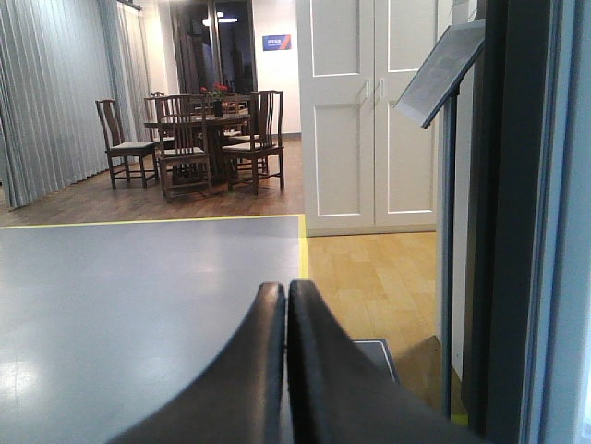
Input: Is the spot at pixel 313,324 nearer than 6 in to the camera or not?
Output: Yes.
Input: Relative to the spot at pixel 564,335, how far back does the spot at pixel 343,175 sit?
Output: 112.6 in.
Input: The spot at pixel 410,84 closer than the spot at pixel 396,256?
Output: Yes.
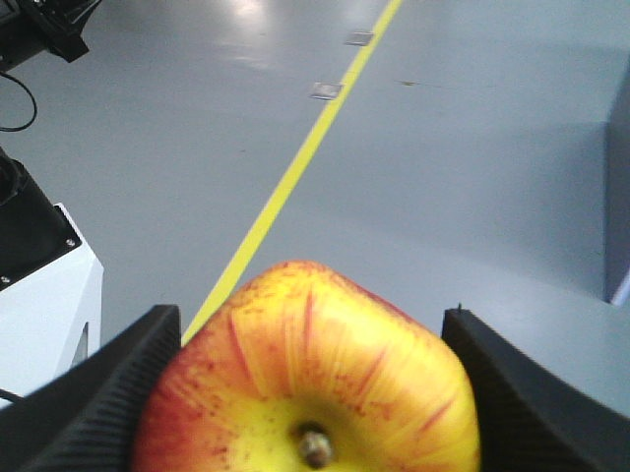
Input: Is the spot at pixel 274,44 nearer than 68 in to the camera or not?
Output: No.
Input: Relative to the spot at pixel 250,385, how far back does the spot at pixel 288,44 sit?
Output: 91.4 in.
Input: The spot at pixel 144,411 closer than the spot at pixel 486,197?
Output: Yes.
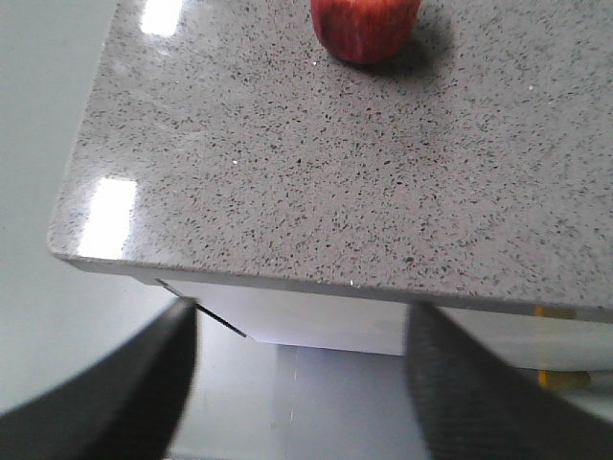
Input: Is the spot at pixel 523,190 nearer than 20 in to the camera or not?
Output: Yes.
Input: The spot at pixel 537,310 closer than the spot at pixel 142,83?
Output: Yes.
